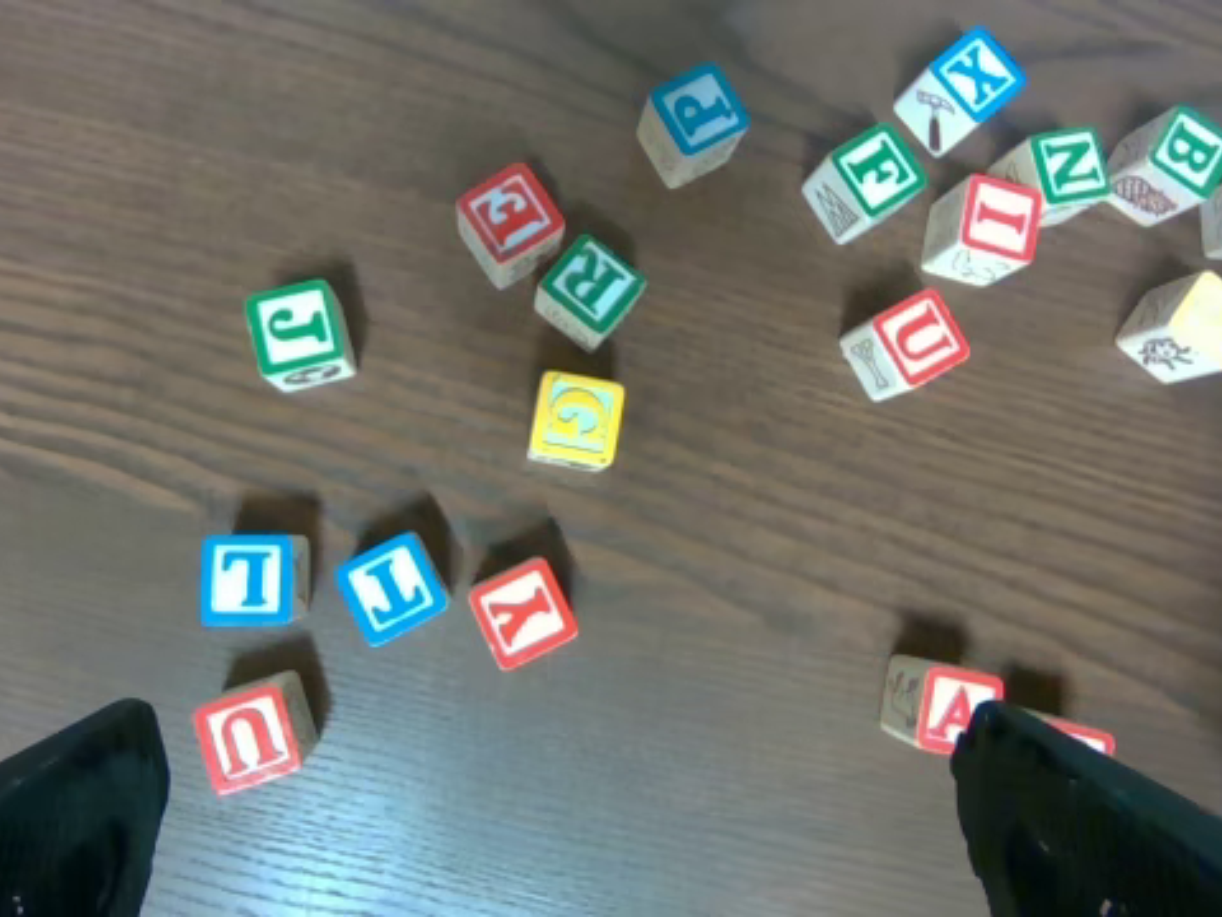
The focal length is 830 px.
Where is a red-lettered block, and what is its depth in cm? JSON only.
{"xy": [523, 610], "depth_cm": 28.6}
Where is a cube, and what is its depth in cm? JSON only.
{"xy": [973, 80], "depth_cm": 31.9}
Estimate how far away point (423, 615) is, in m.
0.284
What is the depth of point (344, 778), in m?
0.305
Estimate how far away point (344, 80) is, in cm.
33.1
